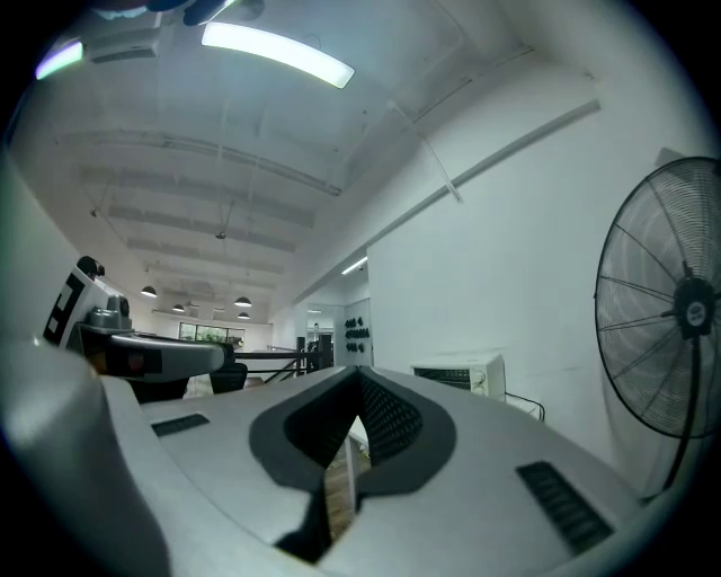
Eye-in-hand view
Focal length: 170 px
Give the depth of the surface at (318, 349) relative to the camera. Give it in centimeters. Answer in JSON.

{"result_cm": 230.9}

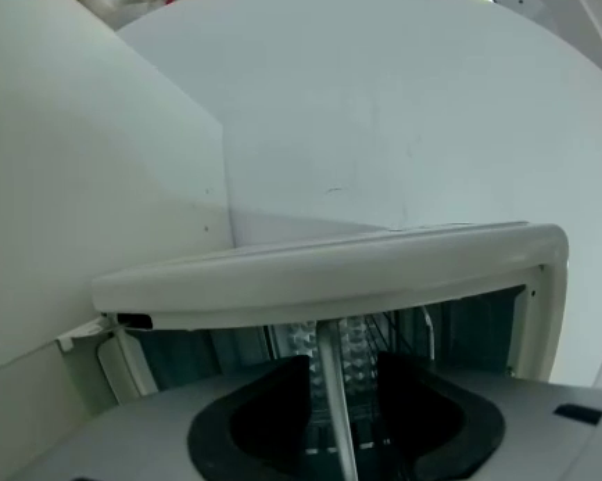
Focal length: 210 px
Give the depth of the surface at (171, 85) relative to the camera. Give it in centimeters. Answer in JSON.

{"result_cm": 18.2}

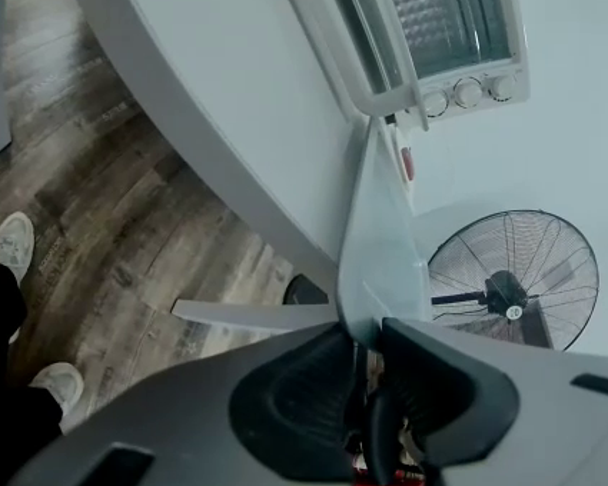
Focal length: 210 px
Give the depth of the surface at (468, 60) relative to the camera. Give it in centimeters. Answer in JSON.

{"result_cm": 19.5}

